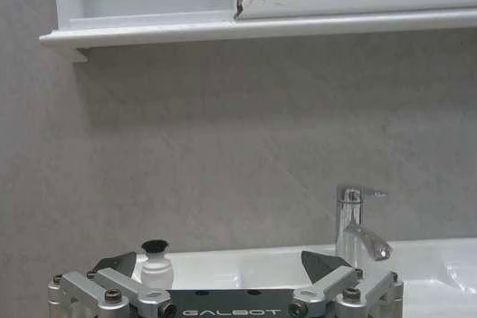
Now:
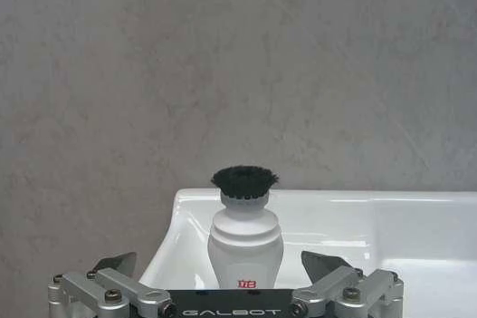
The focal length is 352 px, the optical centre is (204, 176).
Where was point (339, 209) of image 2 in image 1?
[220, 261]
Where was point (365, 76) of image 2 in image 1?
[227, 186]
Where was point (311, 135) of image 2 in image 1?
[202, 219]
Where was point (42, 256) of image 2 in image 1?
[28, 310]
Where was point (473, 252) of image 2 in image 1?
[290, 279]
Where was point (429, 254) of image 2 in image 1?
[269, 282]
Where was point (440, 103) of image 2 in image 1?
[266, 199]
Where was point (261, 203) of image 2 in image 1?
[162, 254]
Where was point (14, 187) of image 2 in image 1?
[12, 261]
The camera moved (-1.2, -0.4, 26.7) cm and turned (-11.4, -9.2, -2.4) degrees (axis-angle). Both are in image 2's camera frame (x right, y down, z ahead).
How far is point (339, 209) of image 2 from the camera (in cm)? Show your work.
Same point in image 1: (220, 261)
Lens distortion: small
Without the rotation = (220, 261) rotated by (11.4, 9.2, 2.4) degrees = (274, 192)
Parallax in x = 274 - 339 = -65 px
Pixels from centre = 274 - 204 = 70 px
Depth = (focal length × move right - pixels from centre × move ahead) / parallax = (352 × (-1.2) - 70 × 26.7) / (-65) = (-422.4 - 1869) / (-65) = -2291.4 / (-65) = 35.3 cm
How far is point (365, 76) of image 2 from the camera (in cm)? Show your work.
Same point in image 1: (227, 186)
Lens distortion: small
Without the rotation = (227, 186) rotated by (11.4, 9.2, 2.4) degrees = (287, 117)
Parallax in x = 287 - 365 = -78 px
Pixels from centre = 287 - 204 = 83 px
Depth = (focal length × move right - pixels from centre × move ahead) / parallax = (352 × (-1.2) - 83 × 26.7) / (-78) = (-422.4 - 2216.1) / (-78) = -2638.5 / (-78) = 33.8 cm
